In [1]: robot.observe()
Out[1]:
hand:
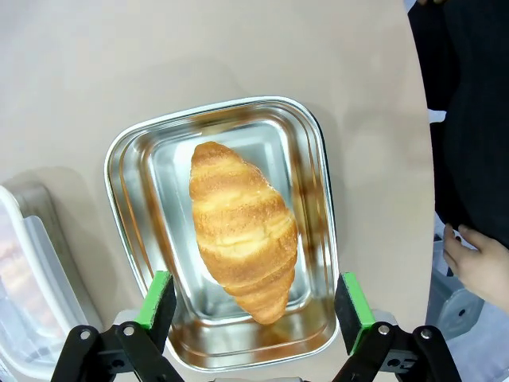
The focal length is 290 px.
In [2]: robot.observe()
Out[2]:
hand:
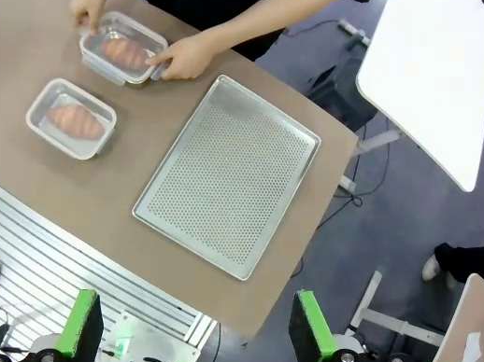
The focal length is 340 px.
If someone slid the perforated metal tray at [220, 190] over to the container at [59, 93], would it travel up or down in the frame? Up
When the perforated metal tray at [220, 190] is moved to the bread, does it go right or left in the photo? Left
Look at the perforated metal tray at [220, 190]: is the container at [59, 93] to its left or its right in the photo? Left
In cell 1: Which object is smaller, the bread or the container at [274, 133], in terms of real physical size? The bread
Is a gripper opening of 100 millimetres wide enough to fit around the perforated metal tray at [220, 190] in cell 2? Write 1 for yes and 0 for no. 0
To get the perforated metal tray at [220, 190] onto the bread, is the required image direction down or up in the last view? Up
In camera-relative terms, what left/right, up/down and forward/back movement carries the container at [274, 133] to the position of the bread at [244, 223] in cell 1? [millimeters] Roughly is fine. Left by 20 millimetres, then down by 61 millimetres, then back by 28 millimetres
